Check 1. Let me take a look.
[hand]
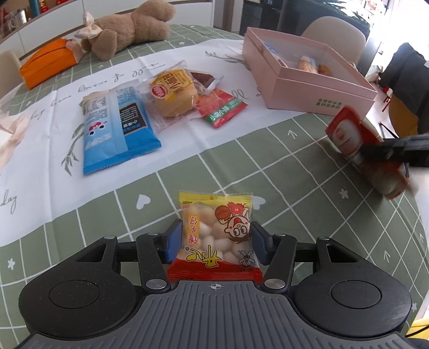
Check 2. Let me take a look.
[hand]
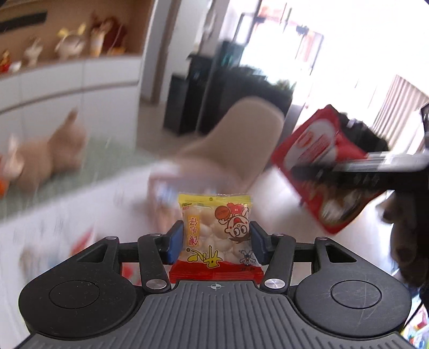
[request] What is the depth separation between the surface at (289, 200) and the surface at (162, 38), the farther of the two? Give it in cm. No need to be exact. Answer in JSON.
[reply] {"answer_cm": 52}
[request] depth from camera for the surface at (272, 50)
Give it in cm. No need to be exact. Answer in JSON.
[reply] {"answer_cm": 213}
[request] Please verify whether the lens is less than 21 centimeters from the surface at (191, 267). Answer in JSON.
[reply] {"answer": true}
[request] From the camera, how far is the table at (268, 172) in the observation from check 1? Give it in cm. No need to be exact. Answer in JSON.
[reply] {"answer_cm": 20}
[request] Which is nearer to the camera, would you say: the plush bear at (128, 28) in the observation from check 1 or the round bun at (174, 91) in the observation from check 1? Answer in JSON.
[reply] {"answer": "round bun"}
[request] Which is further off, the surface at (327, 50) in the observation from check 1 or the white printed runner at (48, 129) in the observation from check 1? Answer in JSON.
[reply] {"answer": "surface at (327, 50) in the observation from check 1"}
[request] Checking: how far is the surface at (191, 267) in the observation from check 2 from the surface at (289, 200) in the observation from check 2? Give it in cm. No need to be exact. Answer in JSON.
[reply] {"answer_cm": 189}
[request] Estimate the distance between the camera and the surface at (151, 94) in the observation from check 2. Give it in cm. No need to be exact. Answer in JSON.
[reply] {"answer_cm": 288}
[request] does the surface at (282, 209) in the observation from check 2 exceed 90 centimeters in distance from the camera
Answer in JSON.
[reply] {"answer": true}
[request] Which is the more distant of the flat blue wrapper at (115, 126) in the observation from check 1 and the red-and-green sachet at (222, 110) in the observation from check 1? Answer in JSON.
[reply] {"answer": "red-and-green sachet"}
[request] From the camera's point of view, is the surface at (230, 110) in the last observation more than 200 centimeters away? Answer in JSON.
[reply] {"answer": false}
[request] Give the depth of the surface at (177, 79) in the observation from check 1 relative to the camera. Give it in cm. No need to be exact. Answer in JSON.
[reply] {"answer_cm": 22}
